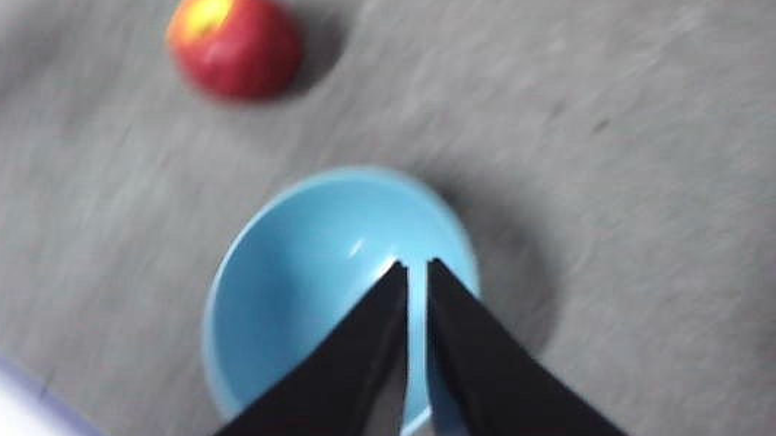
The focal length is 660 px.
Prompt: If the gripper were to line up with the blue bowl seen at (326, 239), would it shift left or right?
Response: In this image, the blue bowl sits on the gripper's left.

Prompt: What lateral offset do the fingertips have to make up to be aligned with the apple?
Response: The arm's lateral step to align the jaws with the apple is 3.9 inches left.

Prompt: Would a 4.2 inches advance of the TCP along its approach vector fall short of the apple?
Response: yes

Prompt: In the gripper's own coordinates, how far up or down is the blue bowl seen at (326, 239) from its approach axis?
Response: The gripper's vertical error to the blue bowl seen at (326, 239), expressed in its own frame, is 3.8 inches down.

